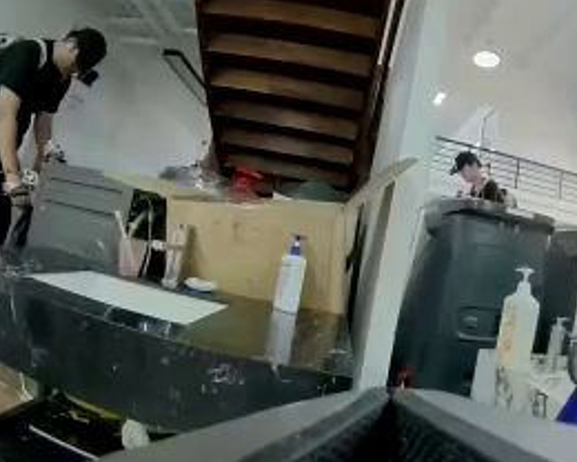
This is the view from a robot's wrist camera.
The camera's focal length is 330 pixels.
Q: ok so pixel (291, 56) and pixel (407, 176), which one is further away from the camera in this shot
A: Pixel (291, 56).
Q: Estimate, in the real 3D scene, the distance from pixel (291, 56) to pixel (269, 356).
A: 2241 mm.
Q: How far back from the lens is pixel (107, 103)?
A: 3357 mm.
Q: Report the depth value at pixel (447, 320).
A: 1165 mm.
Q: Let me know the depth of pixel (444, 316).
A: 1169 mm.
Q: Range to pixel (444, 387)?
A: 1156 mm.
